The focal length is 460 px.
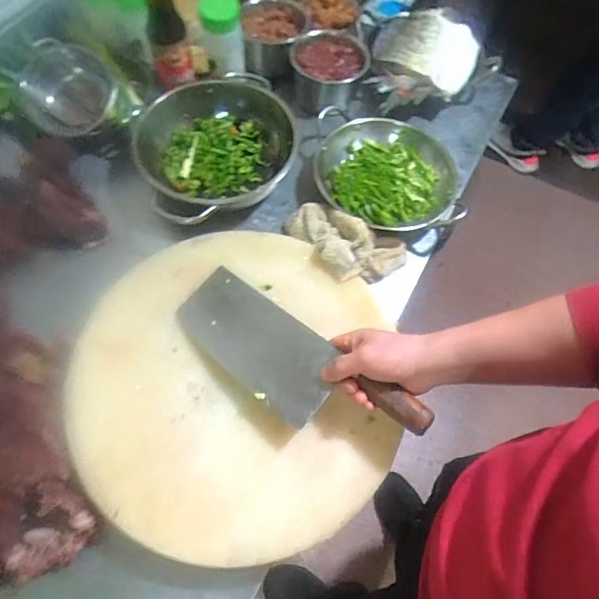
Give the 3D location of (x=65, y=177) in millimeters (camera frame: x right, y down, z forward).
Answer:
(-416, -217, 824)

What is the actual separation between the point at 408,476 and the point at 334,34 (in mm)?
1135

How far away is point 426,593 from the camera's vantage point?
1.212 feet

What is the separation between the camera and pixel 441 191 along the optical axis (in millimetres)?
766

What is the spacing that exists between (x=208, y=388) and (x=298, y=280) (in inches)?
7.51

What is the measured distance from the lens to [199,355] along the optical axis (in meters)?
0.590

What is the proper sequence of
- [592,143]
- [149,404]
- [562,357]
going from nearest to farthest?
[562,357], [149,404], [592,143]

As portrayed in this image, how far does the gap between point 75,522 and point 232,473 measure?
0.179 m

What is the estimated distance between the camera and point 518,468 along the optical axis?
36.2 centimetres

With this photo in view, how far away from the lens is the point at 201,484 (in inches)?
20.92

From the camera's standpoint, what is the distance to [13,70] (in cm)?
73.4

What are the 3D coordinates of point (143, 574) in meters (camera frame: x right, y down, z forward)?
(-0.175, 0.308, 0.519)

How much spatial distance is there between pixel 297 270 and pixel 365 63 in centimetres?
44.2

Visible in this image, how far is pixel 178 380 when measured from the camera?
58.2cm

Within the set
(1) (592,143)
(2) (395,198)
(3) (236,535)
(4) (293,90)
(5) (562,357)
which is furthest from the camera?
(1) (592,143)

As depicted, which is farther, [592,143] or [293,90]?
[592,143]

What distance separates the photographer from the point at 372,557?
1.230 meters

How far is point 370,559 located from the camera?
48.40 inches

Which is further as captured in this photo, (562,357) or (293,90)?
(293,90)

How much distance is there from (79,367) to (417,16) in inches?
33.91

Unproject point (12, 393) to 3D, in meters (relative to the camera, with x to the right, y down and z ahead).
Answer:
(-0.346, 0.114, 0.557)

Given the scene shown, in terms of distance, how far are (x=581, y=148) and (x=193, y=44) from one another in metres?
1.877

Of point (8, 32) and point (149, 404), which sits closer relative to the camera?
point (149, 404)
